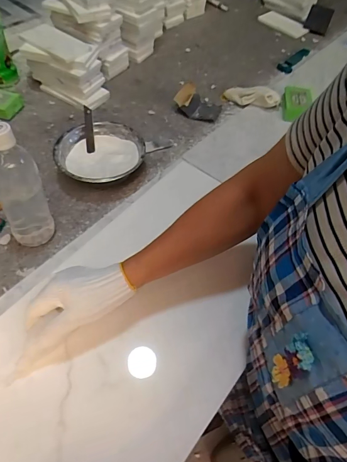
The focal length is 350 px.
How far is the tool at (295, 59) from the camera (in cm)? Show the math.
Opposite edges: (279, 71), (310, 51)
Actual size parallel to the image plane ~ 10.5 cm
Size in pixels = sqrt((310 - 279)**2 + (71 - 51)**2) = 37 px
Distance = focal length * actual size / size in pixels = 350 * 10.5 / 37 = 99.3 cm
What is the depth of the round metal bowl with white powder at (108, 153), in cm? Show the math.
Opposite edges: (52, 152), (145, 152)
Actual size parallel to the image plane ~ 17.7 cm
Size in pixels = 145 - 52 = 93 px
Distance = focal length * actual size / size in pixels = 350 * 17.7 / 93 = 66.6 cm
